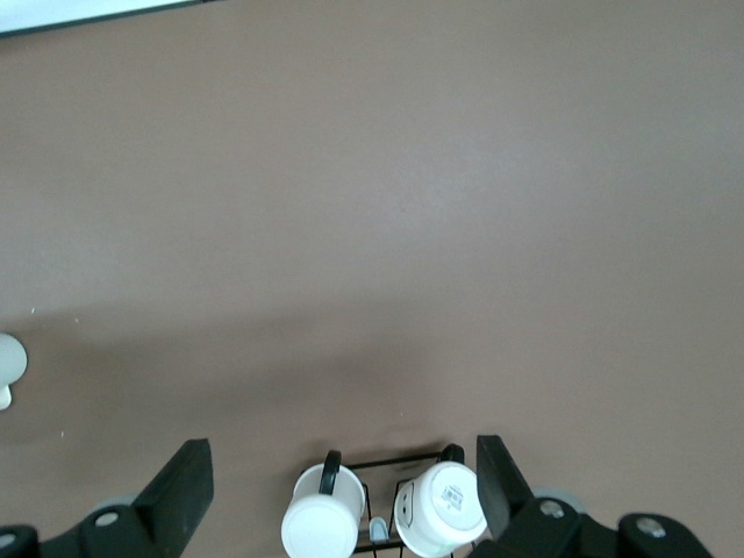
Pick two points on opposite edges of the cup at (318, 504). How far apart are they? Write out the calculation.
Physical size ≈ 8.4 cm
Edges: (292, 499), (361, 514)
Size in pixels = √((361 - 292)² + (514 - 499)²) = 71 px
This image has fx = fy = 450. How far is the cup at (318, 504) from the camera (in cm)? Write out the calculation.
Distance = focal length · physical size / size in pixels = 450 · 8.4 / 71 = 53.2 cm
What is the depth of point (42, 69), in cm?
59.4
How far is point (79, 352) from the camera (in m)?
0.631
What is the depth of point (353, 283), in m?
0.616
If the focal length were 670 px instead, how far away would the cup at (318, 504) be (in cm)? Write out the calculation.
Distance = focal length · physical size / size in pixels = 670 · 8.4 / 71 = 79.3 cm
